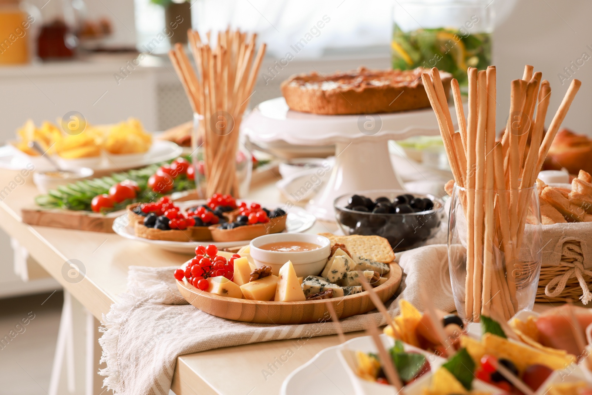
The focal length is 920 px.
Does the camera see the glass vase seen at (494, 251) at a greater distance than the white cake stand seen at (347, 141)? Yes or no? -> no
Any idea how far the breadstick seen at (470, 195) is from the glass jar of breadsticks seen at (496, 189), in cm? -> 2.6 cm
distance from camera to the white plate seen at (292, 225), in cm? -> 127.4 cm
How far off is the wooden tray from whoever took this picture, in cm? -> 93.4 cm
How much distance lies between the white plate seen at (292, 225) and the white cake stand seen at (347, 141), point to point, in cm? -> 13.9 cm
